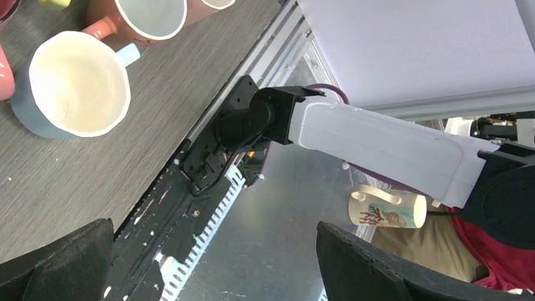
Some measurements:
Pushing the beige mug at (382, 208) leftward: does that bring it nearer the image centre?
yes

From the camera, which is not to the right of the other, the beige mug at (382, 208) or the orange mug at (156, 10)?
the orange mug

